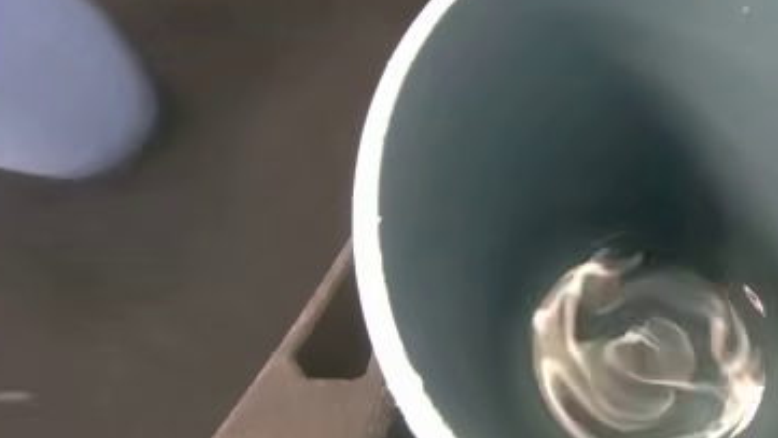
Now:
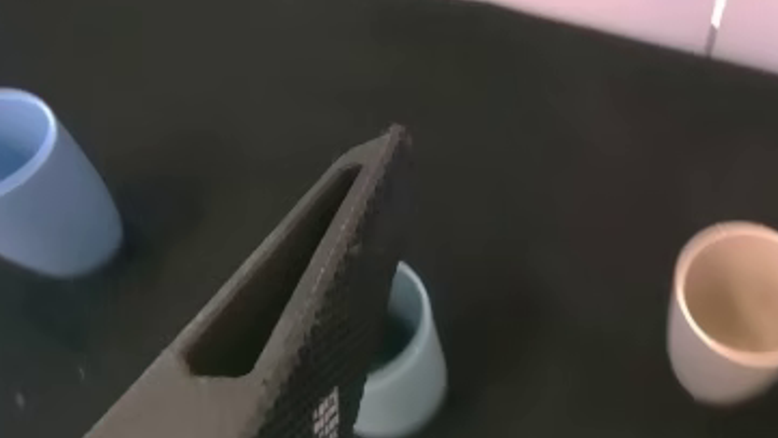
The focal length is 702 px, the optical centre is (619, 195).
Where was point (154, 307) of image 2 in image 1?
[215, 237]
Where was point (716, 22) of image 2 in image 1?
out of view
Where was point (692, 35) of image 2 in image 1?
out of view
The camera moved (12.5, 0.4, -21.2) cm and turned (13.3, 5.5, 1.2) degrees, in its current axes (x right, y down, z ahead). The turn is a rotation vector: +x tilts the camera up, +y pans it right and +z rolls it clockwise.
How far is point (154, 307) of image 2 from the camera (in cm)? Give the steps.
Match in image 1: (215, 237)
Lens distortion: small
Corrected for the turn = (215, 237) rotated by (-13.3, -5.5, -1.2) degrees = (101, 425)
Parallax in y = 425 - 307 = 118 px
Pixels from centre = 425 - 195 = 230 px
Depth = (focal length * move down - pixels from centre * move ahead) / parallax = (702 * 0.4 - 230 * (-21.2)) / 118 = (280.8 - (-4876)) / 118 = 5156.8 / 118 = 43.7 cm
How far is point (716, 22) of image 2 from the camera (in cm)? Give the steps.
Match in image 1: out of view, so can't triangulate
Depth ~ 59.4 cm
